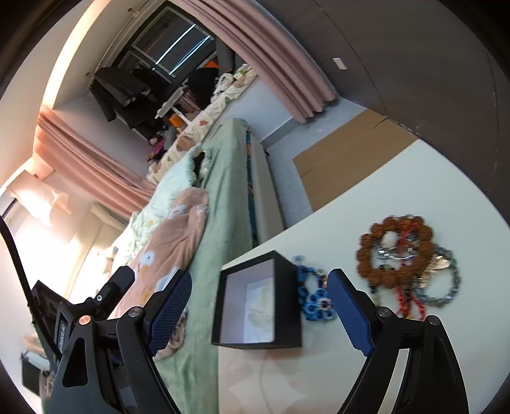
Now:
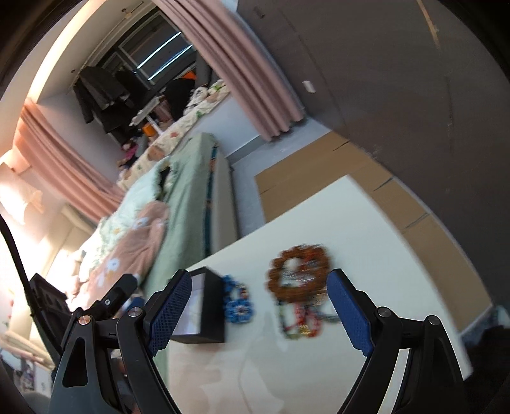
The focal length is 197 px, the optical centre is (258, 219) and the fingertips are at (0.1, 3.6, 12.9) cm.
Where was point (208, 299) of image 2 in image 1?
[280, 292]
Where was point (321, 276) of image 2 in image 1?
[425, 251]
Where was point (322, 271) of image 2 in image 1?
[427, 245]
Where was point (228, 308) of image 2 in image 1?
[307, 302]
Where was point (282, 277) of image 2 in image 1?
[375, 257]
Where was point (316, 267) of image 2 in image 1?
[416, 241]
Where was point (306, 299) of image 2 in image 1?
[412, 281]
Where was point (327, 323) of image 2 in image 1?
[433, 308]
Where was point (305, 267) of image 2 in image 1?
[403, 241]
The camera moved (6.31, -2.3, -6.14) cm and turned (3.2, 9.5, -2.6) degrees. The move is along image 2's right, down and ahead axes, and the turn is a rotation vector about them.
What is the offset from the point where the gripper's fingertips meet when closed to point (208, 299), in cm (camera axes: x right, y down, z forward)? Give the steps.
Match in image 1: (280, 292)
Lens distortion: too large to triangulate
Estimated depth ~ 27.2 cm
Right of the camera ~ -7.4 cm
Down from the camera ~ 12.1 cm
From the fingertips = (right, down, depth) - fingertips = (-7.4, 12.1, 27.2) - (0.1, 3.6, 12.9) = (-7.5, 8.5, 14.3) cm
Between the fingers? no
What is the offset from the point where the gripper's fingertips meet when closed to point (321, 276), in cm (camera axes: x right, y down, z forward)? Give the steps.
Match in image 1: (425, 251)
Lens distortion: too large to triangulate
Estimated depth ~ 22.5 cm
Right of the camera ~ 7.7 cm
Down from the camera ~ 6.9 cm
From the fingertips = (right, down, depth) - fingertips = (7.7, 6.9, 22.5) - (0.1, 3.6, 12.9) = (7.6, 3.3, 9.6) cm
Between the fingers? no
